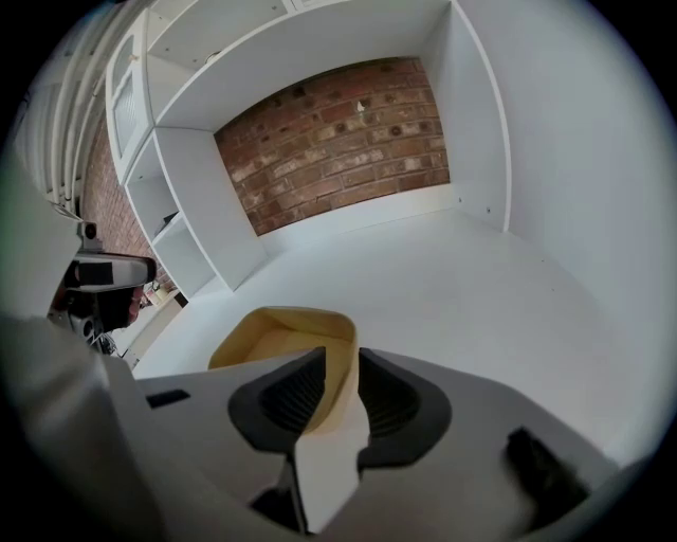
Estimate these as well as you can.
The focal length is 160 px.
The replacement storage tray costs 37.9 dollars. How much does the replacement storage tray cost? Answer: 37.9 dollars
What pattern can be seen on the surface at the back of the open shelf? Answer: It has a pattern of bricks laid in rows with mortar lines between them.
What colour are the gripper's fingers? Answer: The gripper's fingers are black.
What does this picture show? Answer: A gripper with black fingers holds the edge of a yellowish tray in front of a white shelving unit, with brickwork visible behind it.
Give me the range from the camera to the brick wall @ (x=340, y=143). In centimetres, please. Answer: Roughly 44.9 cm from the viewpoint.
